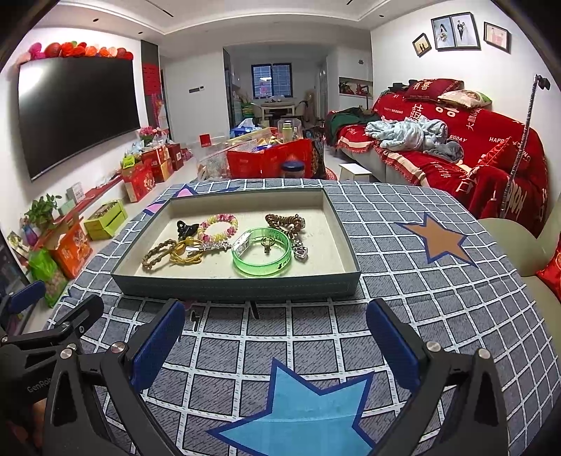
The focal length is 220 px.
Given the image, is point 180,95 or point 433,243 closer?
point 433,243

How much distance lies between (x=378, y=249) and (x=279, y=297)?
0.519ft

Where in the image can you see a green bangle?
[262,252]

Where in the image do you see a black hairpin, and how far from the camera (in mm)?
(254, 309), 210 mm

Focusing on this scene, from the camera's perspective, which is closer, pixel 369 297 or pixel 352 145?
pixel 369 297

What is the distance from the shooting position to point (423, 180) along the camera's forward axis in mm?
945

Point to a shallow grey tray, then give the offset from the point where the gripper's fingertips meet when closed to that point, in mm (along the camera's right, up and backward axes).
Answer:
(238,287), offset (-37, -10, -76)

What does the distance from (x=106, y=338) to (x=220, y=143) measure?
928 millimetres

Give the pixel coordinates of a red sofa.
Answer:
[479, 131]

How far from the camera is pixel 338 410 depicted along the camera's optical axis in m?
0.122

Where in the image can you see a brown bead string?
[284, 221]

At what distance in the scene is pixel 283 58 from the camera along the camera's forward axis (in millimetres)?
4198

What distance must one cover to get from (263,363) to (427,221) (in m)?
0.364

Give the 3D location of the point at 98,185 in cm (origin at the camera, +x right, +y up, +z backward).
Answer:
(-177.6, 54.5, -158.3)

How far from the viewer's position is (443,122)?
44.78 inches

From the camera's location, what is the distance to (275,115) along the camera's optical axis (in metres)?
5.237

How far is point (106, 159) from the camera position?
1.786 metres

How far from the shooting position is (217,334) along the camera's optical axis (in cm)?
18.6

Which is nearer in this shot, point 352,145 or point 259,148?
point 259,148

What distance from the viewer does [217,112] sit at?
4016 millimetres

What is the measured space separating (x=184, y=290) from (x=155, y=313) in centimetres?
4.7

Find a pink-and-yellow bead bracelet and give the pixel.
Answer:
(217, 227)

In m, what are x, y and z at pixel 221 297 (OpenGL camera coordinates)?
(-0.056, -0.060, -0.215)
